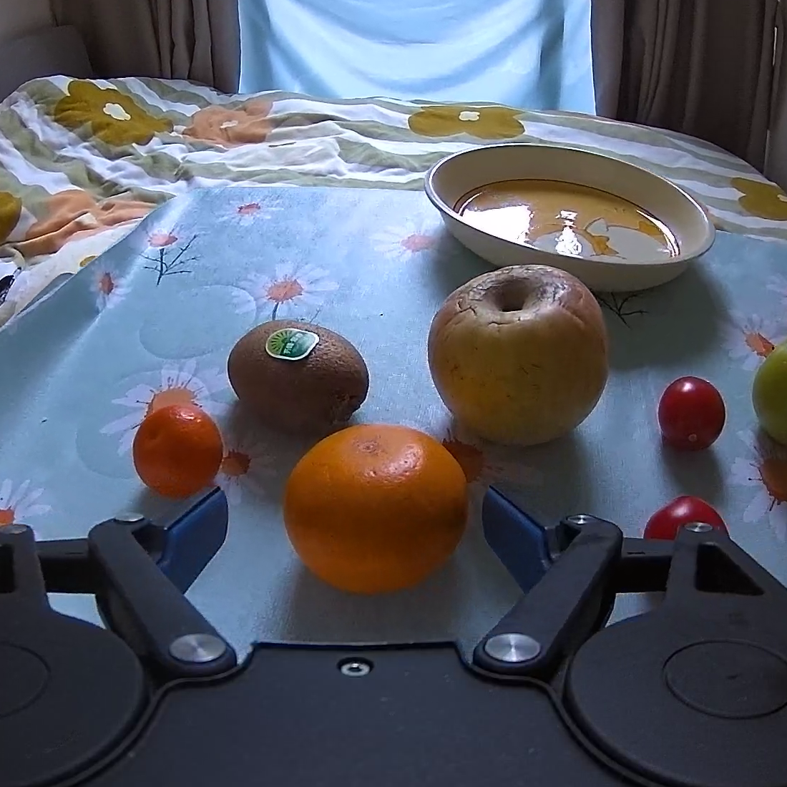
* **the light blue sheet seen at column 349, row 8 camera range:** 1.369 m
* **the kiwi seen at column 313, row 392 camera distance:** 0.206 m
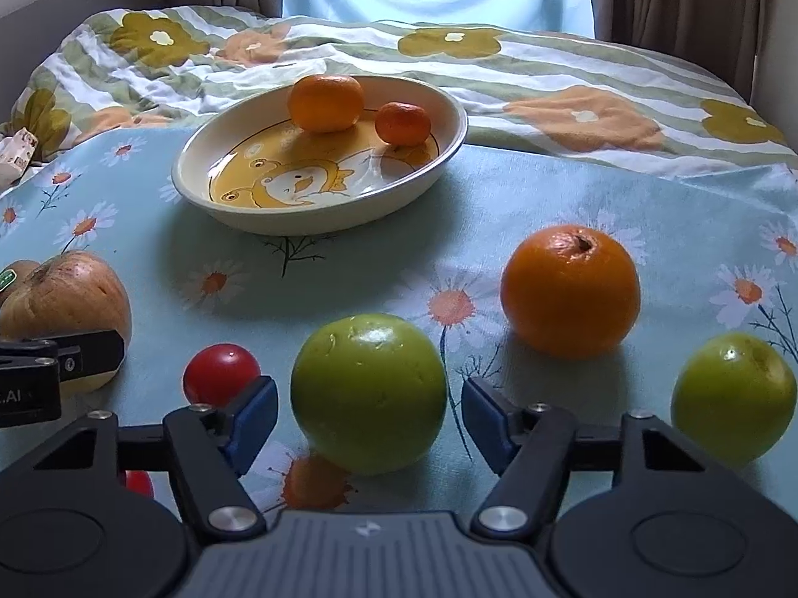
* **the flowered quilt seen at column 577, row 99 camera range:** 0.751 m
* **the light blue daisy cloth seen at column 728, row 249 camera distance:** 0.217 m
